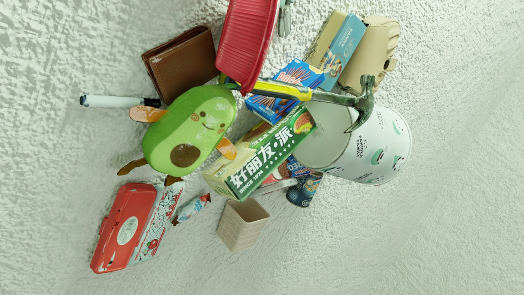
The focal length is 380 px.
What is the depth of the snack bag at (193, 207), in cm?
83.7
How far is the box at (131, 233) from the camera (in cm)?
75.5
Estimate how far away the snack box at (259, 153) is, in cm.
78.0
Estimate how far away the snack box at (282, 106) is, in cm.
78.9
